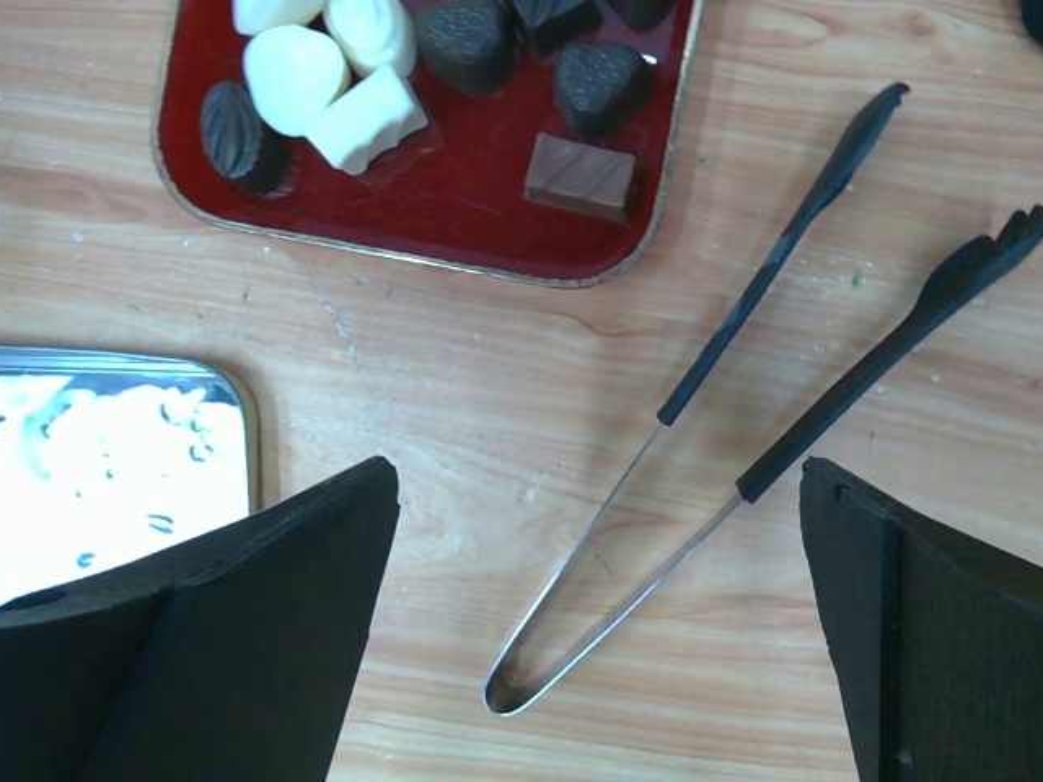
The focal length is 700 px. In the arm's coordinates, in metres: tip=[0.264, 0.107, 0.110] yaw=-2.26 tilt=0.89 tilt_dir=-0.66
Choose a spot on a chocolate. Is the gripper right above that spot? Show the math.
Chocolate: pixel (580, 175)
Going straight down, the gripper lands at: (616, 451)
Error right in the picture ≈ -0.011 m
Error up in the picture ≈ 0.089 m
Picture right, in the arm's axes = (cos(yaw), sin(yaw)) = (cos(-2.26), sin(-2.26)) = (-0.636, -0.772)
Picture up, in the arm's axes = (-sin(yaw), cos(yaw)) = (0.772, -0.636)
Move = error right × picture right + error up × picture up = -0.011 × (-0.636, -0.772) + 0.089 × (0.772, -0.636) = (0.076, -0.048) m
Goal = tip + move = (0.264, 0.107) + (0.076, -0.048) = (0.340, 0.059) m
Length of the move = √(0.076² + (-0.048)²) = 0.090 m
Lined up (within 0.02 m)? 0.090 ≥ 0.02, so no
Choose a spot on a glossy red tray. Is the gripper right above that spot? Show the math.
Glossy red tray: pixel (435, 207)
Going straight down, the gripper lands at: (616, 451)
Error right in the picture ≈ -0.062 m
Error up in the picture ≈ 0.083 m
Picture right, in the arm's axes = (cos(yaw), sin(yaw)) = (cos(-2.26), sin(-2.26)) = (-0.636, -0.772)
Picture up, in the arm's axes = (-sin(yaw), cos(yaw)) = (0.772, -0.636)
Move = error right × picture right + error up × picture up = -0.062 × (-0.636, -0.772) + 0.083 × (0.772, -0.636) = (0.104, -0.005) m
Goal = tip + move = (0.264, 0.107) + (0.104, -0.005) = (0.368, 0.102) m
Length of the move = √(0.104² + (-0.005)²) = 0.104 m
Lined up (within 0.02 m)? 0.104 ≥ 0.02, so no
